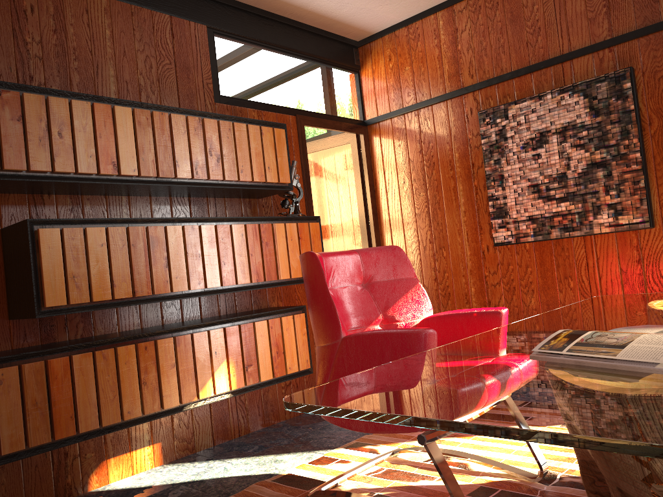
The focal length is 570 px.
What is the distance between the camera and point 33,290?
7.33 ft

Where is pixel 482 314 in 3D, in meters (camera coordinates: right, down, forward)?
(0.58, 0.25, 2.22)

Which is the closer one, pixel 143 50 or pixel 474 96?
pixel 143 50

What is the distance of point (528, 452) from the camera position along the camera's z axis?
245 centimetres

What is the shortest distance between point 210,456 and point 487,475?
1.41 meters

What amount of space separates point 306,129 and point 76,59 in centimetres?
2526

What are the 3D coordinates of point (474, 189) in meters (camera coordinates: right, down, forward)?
(0.94, -0.39, 3.78)

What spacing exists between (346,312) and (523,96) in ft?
6.55

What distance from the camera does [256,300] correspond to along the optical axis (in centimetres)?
341

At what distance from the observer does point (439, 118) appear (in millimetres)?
3934

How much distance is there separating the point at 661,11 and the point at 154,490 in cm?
343

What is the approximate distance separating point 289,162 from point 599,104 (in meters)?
1.75

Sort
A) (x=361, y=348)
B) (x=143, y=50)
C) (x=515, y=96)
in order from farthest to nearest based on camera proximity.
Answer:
(x=515, y=96), (x=143, y=50), (x=361, y=348)

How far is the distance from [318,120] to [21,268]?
2238mm

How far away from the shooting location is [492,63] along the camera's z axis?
3.65 metres

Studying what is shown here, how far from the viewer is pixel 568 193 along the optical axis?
3319 mm

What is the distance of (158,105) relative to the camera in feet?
8.93

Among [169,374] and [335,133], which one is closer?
[169,374]

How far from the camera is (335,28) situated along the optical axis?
4.08 m

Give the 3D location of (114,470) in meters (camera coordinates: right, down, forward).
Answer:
(-1.02, 1.04, 2.69)

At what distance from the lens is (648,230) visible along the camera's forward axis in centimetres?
309

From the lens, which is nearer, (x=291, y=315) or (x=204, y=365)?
(x=204, y=365)

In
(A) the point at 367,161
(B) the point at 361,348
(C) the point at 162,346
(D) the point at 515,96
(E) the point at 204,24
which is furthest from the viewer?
(A) the point at 367,161
